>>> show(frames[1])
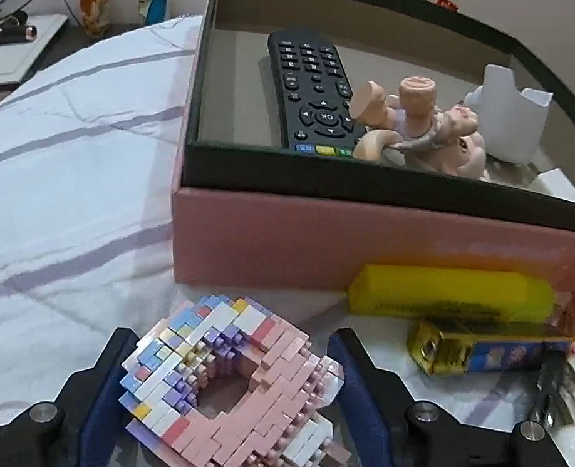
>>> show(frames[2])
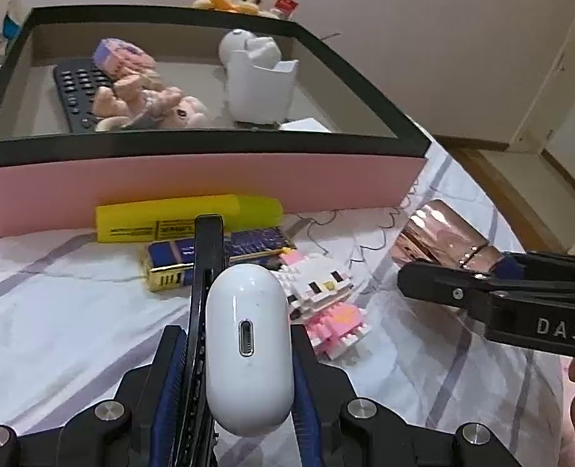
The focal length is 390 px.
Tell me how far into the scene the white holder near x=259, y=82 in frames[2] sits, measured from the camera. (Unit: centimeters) approx. 27 centimetres
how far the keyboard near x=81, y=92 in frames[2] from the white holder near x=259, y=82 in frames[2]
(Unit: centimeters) approx. 13 centimetres
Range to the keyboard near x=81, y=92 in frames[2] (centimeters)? approx. 24 centimetres
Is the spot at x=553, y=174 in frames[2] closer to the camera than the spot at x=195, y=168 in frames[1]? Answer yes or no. no
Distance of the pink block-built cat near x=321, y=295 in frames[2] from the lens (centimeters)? approx. 18 centimetres
